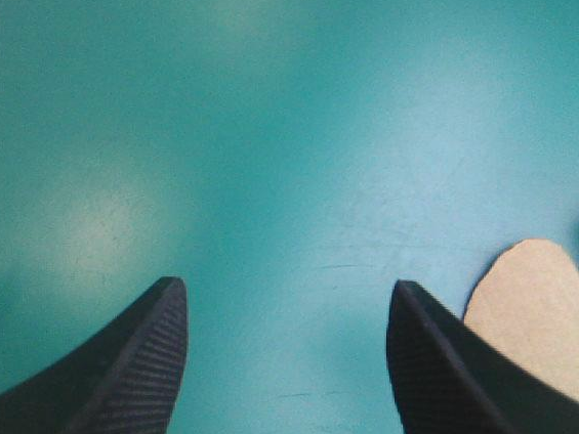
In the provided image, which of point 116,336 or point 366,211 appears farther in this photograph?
point 366,211

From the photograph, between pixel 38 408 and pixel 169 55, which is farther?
pixel 169 55

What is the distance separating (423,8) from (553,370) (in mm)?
272

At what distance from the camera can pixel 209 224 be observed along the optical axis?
1.226 ft

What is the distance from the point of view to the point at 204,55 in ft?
1.306

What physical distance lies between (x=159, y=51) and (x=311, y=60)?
0.123m

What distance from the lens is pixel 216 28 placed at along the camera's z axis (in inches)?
15.83

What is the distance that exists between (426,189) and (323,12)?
0.164 meters

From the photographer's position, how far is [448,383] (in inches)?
3.43

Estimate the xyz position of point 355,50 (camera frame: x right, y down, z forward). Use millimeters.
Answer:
(51, -129, 385)

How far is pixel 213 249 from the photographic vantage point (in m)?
0.370

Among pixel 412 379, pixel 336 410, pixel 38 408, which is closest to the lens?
pixel 38 408

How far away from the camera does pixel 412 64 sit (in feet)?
1.234

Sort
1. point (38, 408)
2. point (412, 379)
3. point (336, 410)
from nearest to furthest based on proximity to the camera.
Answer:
point (38, 408), point (412, 379), point (336, 410)

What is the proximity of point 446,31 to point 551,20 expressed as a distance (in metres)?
0.075

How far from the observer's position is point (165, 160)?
386 millimetres

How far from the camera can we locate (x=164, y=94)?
0.394 m

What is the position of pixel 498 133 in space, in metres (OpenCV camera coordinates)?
(0.149, -0.060, 0.362)

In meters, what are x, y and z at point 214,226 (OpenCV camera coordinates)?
(-0.055, 0.007, 0.373)

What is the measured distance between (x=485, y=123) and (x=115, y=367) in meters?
0.343

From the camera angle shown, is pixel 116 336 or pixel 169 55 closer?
pixel 116 336

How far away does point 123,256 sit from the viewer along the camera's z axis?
375mm

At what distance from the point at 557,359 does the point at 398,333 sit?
0.266 metres
